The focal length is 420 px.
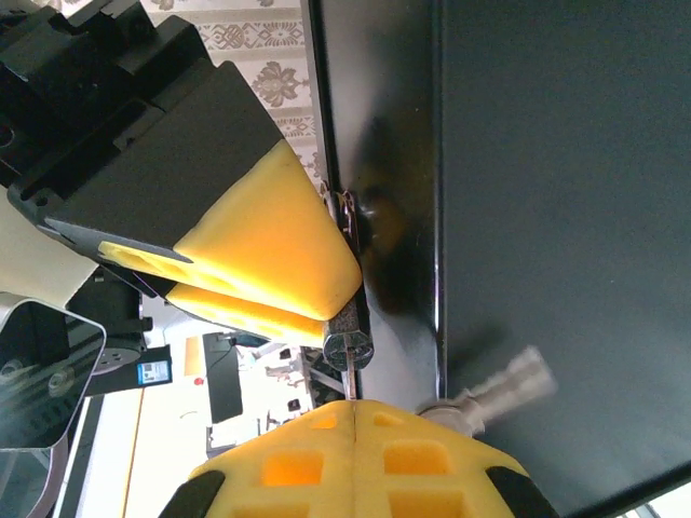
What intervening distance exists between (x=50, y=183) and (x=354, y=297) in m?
0.082

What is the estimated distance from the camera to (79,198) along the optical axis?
94 millimetres

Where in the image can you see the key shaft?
[352, 380]

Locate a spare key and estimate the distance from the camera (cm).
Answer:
(507,380), 10.3 cm

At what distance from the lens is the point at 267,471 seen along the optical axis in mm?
65

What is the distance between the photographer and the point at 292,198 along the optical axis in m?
0.093

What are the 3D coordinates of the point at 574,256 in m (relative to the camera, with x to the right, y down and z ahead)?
(0.050, -0.001, 0.092)

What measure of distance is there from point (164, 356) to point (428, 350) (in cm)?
101.5

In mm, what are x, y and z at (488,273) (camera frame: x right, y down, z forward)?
(29, 3, 88)

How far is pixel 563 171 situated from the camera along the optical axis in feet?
0.267

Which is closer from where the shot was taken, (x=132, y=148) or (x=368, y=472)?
(x=368, y=472)

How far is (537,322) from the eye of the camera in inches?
3.86

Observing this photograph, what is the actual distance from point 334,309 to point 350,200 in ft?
0.113

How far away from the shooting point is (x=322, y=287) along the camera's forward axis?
0.313 feet

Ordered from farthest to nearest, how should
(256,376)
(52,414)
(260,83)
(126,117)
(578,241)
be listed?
(256,376)
(260,83)
(52,414)
(126,117)
(578,241)

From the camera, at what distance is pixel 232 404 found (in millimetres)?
1117

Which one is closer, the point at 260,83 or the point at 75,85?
the point at 75,85

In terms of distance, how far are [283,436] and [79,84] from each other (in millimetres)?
98

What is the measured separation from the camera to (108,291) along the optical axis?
39.6 centimetres
